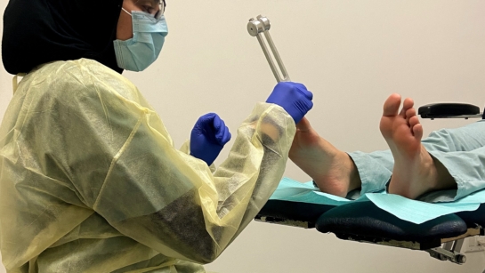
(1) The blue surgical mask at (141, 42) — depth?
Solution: 59.6 inches
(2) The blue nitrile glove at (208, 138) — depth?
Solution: 62.4 inches
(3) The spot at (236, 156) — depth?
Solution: 52.4 inches
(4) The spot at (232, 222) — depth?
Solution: 49.3 inches
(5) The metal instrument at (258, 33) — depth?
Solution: 58.6 inches
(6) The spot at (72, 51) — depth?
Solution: 51.7 inches
